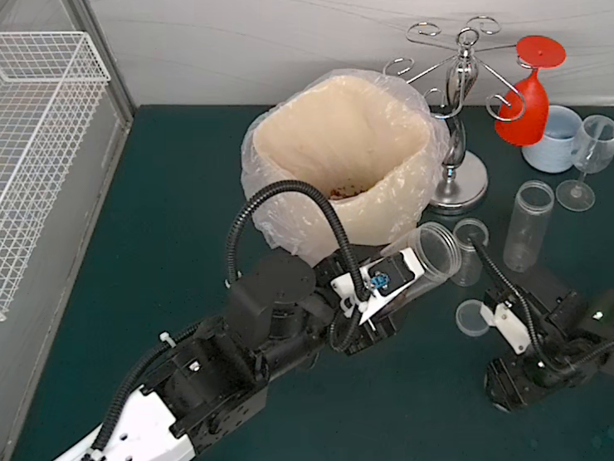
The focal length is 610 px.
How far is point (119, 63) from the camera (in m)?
1.176
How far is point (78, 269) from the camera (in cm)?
102.6
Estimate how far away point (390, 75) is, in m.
0.897
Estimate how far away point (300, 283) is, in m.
0.531
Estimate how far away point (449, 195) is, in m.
1.137
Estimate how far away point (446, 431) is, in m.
0.839
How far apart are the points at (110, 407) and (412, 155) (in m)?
0.464
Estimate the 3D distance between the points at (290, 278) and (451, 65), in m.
0.485
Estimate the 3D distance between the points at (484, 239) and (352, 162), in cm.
26.4
